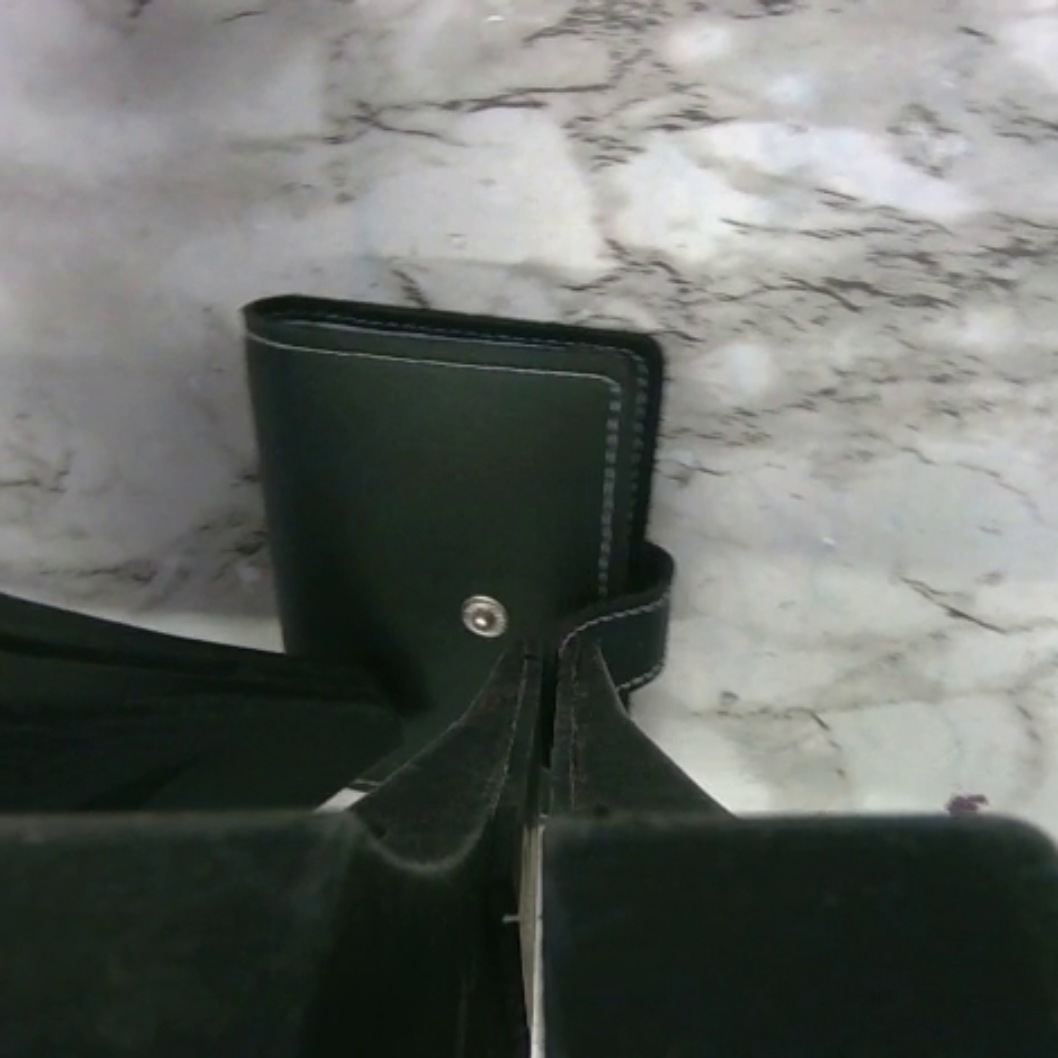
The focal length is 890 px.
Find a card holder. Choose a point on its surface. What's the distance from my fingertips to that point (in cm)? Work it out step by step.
Where the fingertips would meet: pixel (562, 662), depth ≈ 14.9 cm
Card holder: pixel (458, 462), depth ≈ 15.3 cm
Forward = object depth − fingertip depth = 15.3 − 14.9 = 0.4 cm
Right of the fingertips ≈ -1.8 cm
Down from the fingertips ≈ -3.4 cm
Distance = √(forward² + right² + down²) = √(0.4² + (-1.8)² + (-3.4)²) = 3.9 cm
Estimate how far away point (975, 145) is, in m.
0.137
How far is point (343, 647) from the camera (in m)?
0.179
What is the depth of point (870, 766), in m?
0.199
